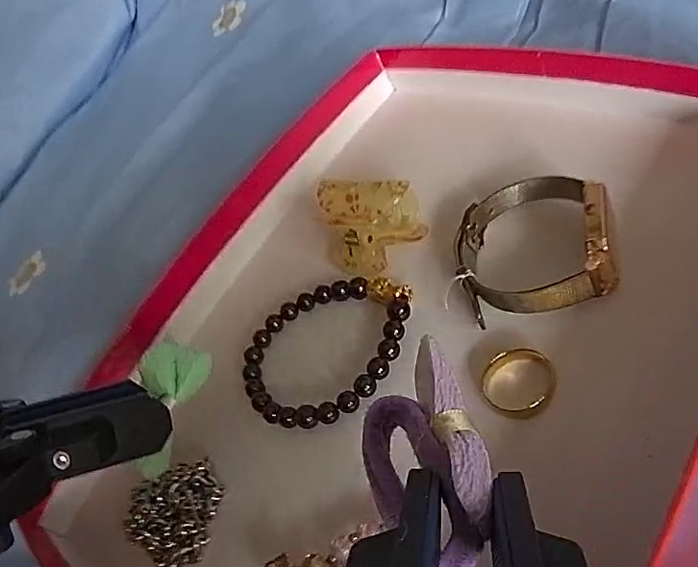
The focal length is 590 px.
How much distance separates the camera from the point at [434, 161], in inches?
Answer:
10.2
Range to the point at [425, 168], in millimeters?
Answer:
259
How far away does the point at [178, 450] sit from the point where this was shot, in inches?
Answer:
8.6
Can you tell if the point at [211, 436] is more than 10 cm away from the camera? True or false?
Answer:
True
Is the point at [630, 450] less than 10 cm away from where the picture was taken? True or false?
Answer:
False
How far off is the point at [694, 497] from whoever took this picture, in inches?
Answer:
5.0
